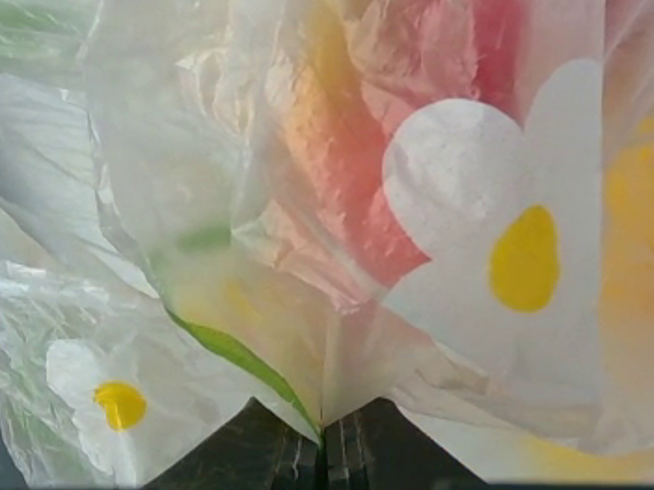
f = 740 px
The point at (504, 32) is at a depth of 5.5 in.
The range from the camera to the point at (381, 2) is 5.7 in.
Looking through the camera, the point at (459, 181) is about 5.6 in away.
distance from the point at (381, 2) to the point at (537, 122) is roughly 1.5 in
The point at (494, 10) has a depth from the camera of 5.5 in.
